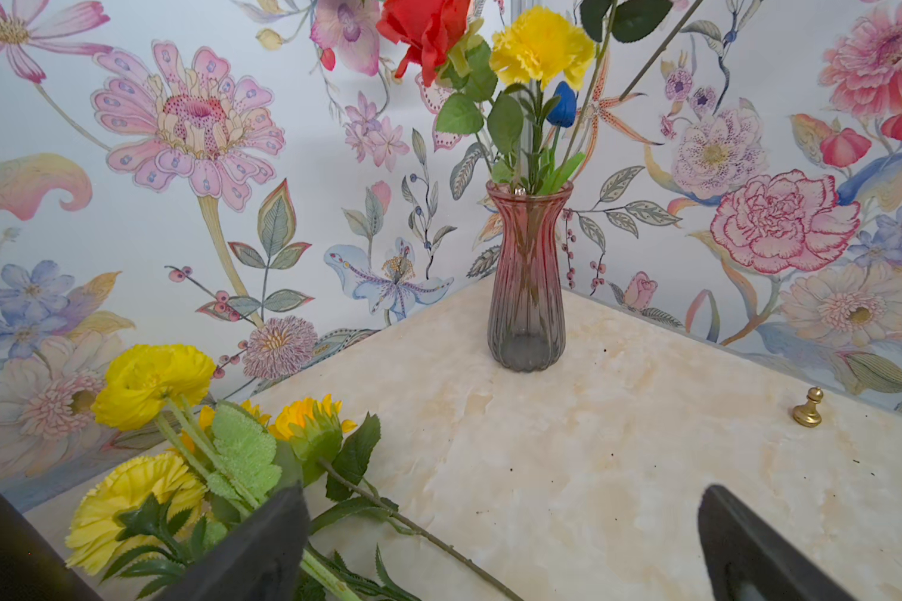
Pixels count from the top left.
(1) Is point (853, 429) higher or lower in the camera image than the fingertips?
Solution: higher
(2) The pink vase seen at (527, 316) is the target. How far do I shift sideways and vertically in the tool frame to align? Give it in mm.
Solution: right 28 millimetres and down 160 millimetres
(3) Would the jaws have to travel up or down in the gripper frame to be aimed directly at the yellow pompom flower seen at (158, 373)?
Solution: down
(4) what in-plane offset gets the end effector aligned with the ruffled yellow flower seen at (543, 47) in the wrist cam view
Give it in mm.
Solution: right 28 millimetres and up 99 millimetres
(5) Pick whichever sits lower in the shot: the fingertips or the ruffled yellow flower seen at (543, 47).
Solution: the fingertips
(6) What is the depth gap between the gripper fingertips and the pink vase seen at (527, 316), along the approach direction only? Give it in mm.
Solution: ~347 millimetres
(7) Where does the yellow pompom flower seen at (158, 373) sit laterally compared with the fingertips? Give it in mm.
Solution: left 256 millimetres
